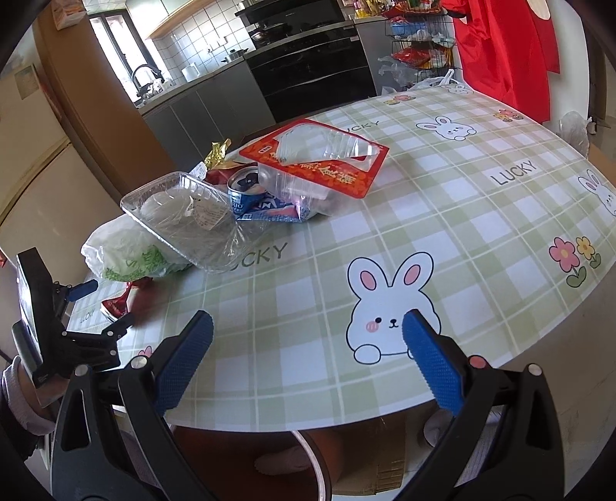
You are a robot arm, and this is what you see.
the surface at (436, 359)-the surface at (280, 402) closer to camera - The surface at (436, 359).
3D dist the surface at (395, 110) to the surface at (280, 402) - 0.50 m.
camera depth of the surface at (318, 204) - 0.24 m.
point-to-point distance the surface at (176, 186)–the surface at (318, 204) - 0.20 m.
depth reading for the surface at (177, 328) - 0.23 m.
